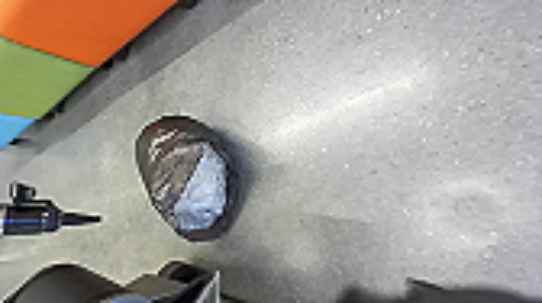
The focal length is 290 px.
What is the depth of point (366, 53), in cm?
69.4
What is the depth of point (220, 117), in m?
0.92
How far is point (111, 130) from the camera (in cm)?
128.1
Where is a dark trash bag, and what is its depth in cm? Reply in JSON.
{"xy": [185, 162], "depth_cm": 69.1}
